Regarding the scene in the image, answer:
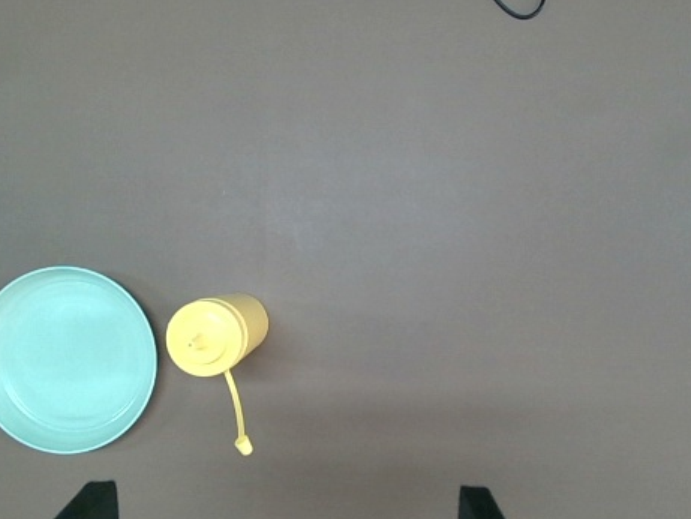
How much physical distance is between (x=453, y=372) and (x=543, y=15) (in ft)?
1.30

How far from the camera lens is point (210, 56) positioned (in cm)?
63.4

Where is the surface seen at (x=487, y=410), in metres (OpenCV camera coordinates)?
(0.153, 0.163, 0.620)

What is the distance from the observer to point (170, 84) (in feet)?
2.08

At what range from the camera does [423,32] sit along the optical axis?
2.090 ft

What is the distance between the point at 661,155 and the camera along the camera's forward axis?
2.077 ft

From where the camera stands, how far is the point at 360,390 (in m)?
0.62

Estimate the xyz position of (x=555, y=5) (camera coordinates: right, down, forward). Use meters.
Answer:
(0.225, -0.272, 0.639)

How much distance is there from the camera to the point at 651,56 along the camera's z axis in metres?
0.64

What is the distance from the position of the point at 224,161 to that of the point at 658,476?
581mm

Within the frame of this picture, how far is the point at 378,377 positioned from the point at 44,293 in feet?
1.22

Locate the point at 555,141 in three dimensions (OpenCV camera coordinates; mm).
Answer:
(225, -125, 633)

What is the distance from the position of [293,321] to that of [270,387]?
76 mm

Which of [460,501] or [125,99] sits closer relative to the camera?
[460,501]

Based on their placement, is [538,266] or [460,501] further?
[538,266]

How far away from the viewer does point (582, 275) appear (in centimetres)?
62.7

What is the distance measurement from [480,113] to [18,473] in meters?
0.64

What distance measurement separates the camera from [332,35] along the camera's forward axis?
2.087 ft

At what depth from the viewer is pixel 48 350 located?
61.4 centimetres

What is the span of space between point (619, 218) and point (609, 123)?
0.10 metres

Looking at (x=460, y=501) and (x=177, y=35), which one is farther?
(x=177, y=35)
